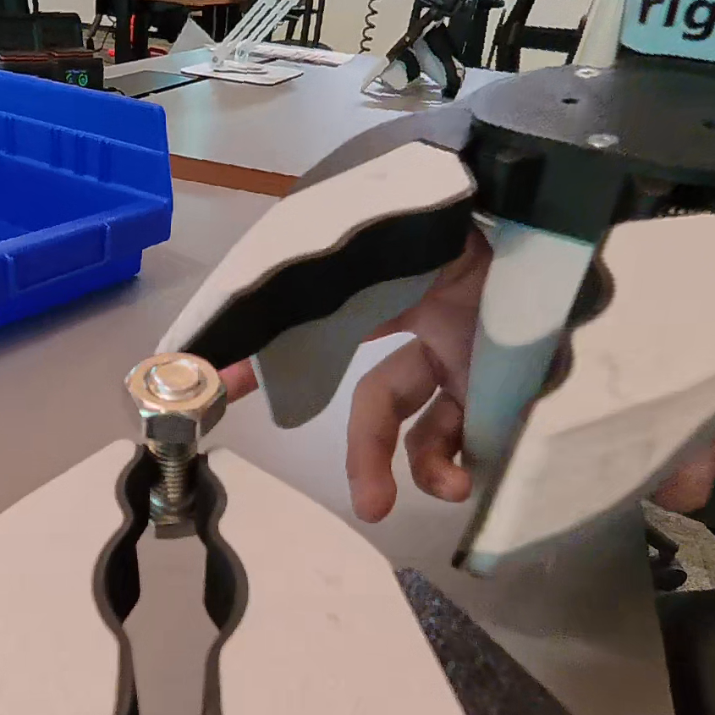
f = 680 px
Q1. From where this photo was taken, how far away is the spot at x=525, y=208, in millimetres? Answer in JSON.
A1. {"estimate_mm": 189}

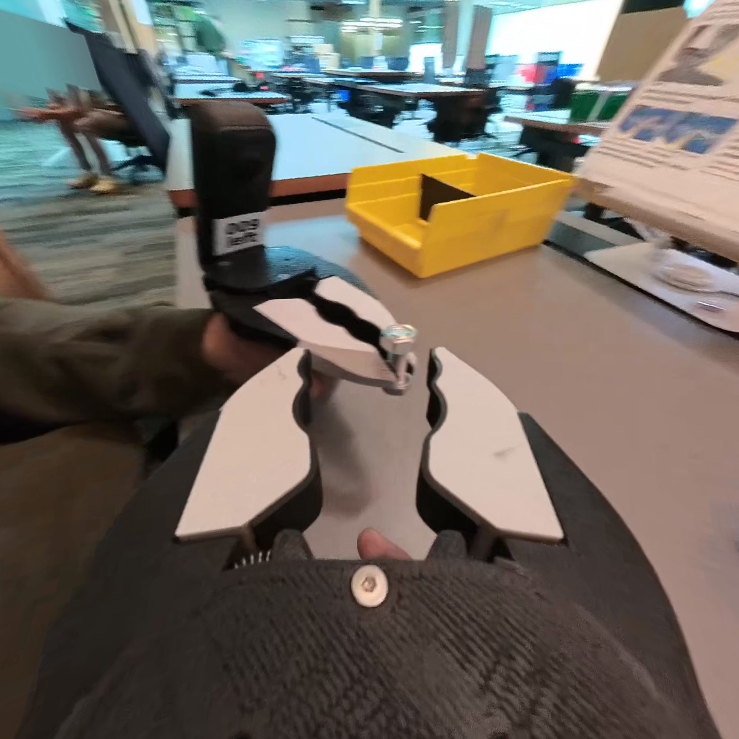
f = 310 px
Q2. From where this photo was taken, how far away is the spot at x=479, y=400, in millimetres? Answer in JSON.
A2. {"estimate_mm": 96}

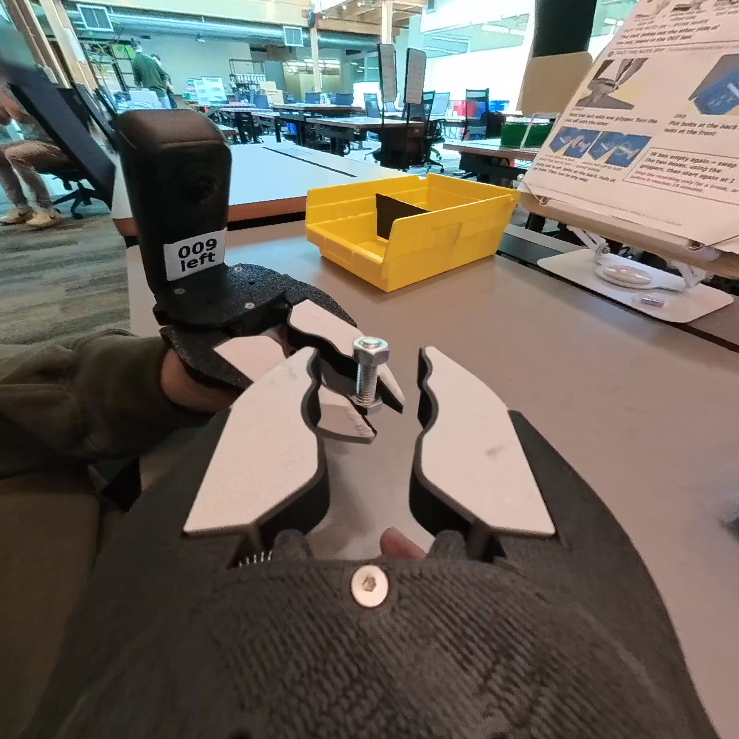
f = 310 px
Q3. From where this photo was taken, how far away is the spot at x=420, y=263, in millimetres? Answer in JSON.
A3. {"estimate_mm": 454}

